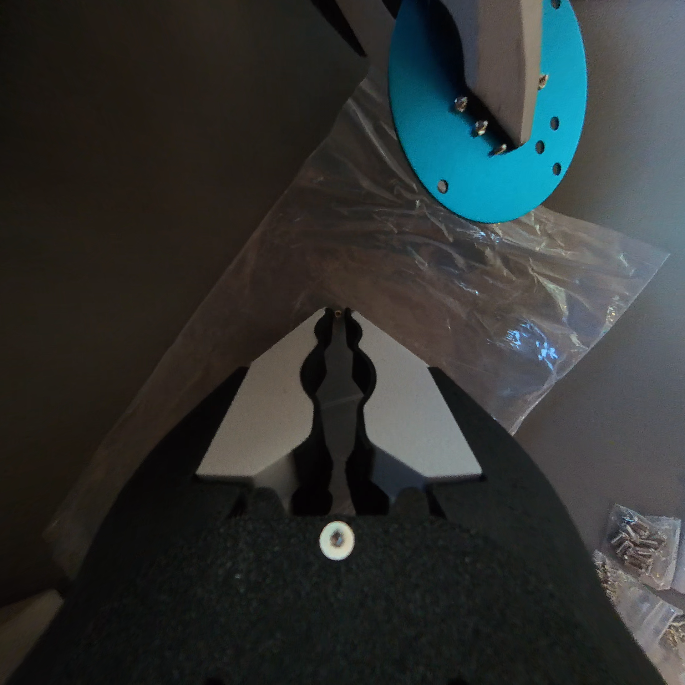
(1) Need the camera-distance difference: point (663, 287) minus point (559, 28).
Solution: about 0.067 meters
(2) If I'm looking through this camera, how far away is point (95, 407)?
Solution: about 0.148 meters
(3) How far is point (386, 466) from where the picture was taken?
Solution: about 0.068 meters
(4) Depth estimate for point (152, 474), please.
Solution: about 0.064 meters
(5) What is the distance between the camera and point (369, 207)?
Solution: about 0.153 meters
